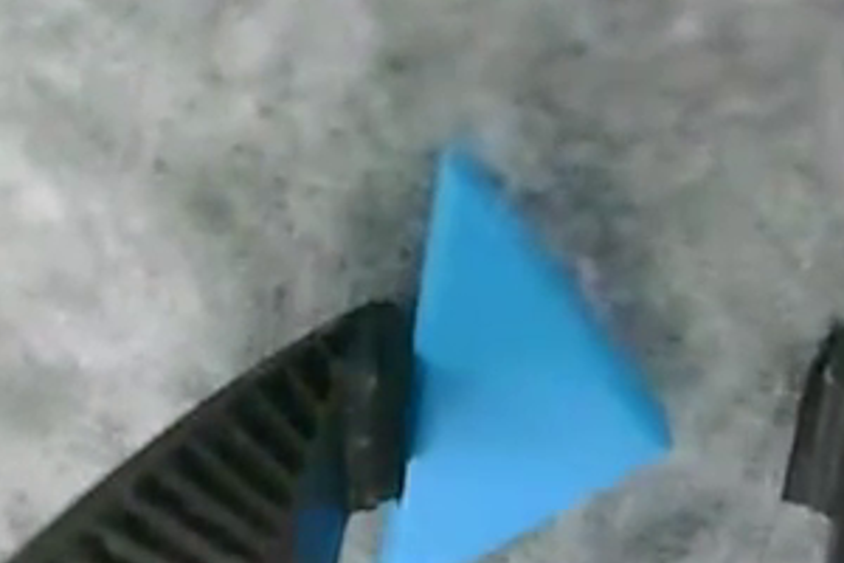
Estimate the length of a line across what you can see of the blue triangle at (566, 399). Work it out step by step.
Physical size ≈ 2.3 cm
Edges: (416, 377), (666, 415)
Apparent size = √((666 − 416)² + (415 − 377)²) = 253 px
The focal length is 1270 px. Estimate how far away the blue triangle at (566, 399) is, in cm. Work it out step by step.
Distance from the camera = focal length × physical size ÷ apparent size = 1270 × 2.3 ÷ 253 = 11.5 cm
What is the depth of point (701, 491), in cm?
12.3
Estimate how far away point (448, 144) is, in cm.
11.1
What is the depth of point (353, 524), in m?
0.125
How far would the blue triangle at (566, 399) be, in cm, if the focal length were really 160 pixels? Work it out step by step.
Distance from the camera = focal length × physical size ÷ apparent size = 160 × 2.3 ÷ 253 = 1.5 cm
